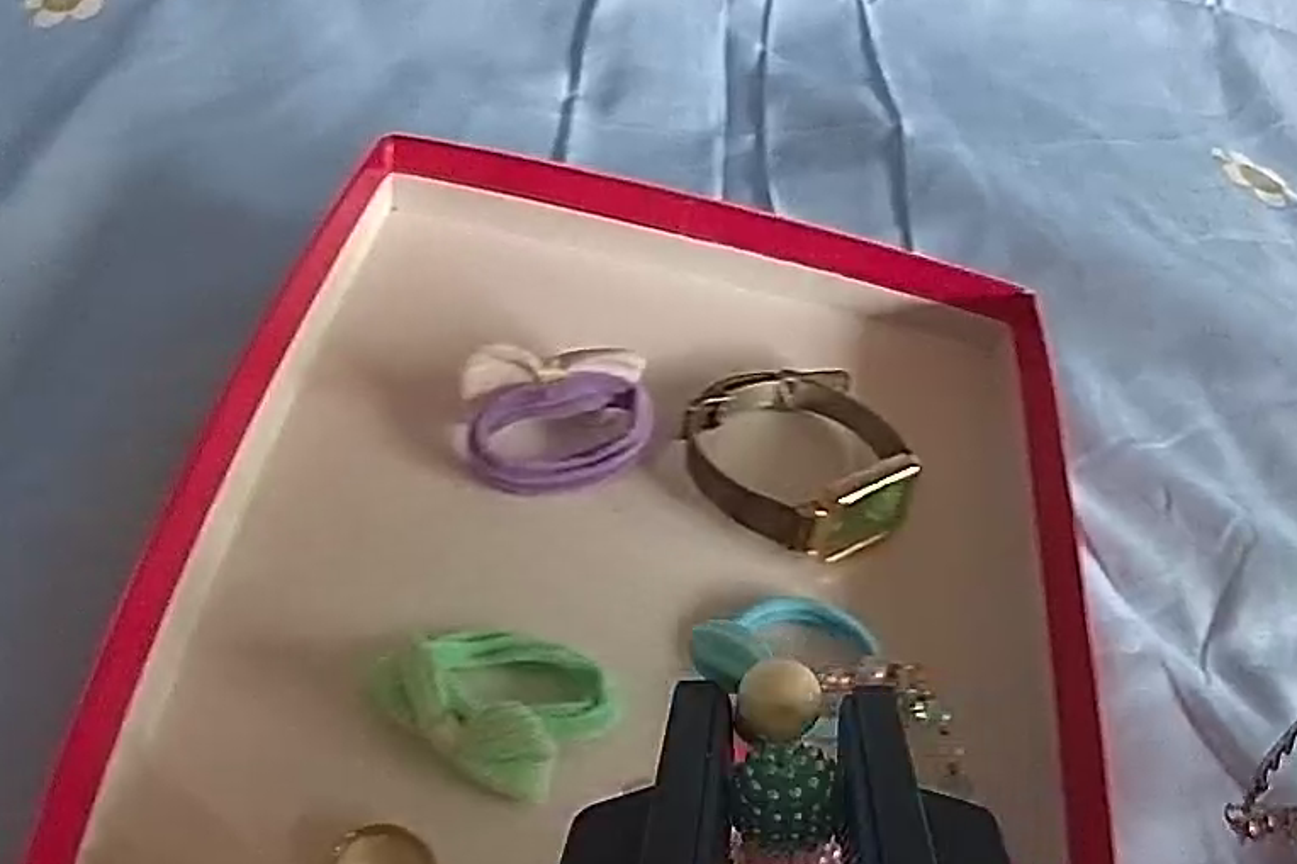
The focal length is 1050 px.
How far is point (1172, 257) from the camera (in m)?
0.400
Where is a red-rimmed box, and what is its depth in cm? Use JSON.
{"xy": [323, 527], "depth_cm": 23.5}
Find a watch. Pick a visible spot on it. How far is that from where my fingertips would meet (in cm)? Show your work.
Where the fingertips would meet: pixel (777, 728), depth ~ 13.1 cm
Watch: pixel (861, 511), depth ~ 26.3 cm
Forward = object depth - fingertip depth = 26.3 - 13.1 = 13.2 cm
Right of the fingertips ~ 2.1 cm
Down from the fingertips ~ -2.1 cm
Straight-line distance = sqrt(forward**2 + right**2 + down**2) = sqrt(13.2**2 + 2.1**2 + (-2.1)**2) = 13.5 cm
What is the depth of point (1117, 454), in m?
0.335
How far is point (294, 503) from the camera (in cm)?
23.6
